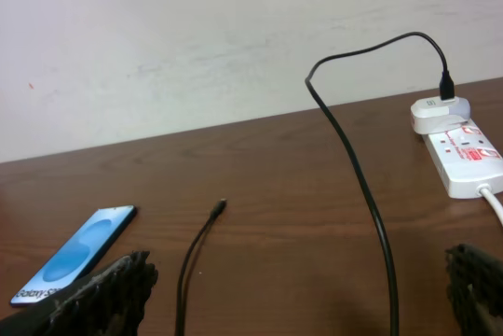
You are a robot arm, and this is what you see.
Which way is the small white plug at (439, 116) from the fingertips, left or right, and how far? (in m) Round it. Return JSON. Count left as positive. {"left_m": -0.18}
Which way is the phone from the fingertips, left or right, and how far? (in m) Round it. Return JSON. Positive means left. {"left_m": 0.27}
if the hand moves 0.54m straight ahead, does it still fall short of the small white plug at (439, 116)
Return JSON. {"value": false}
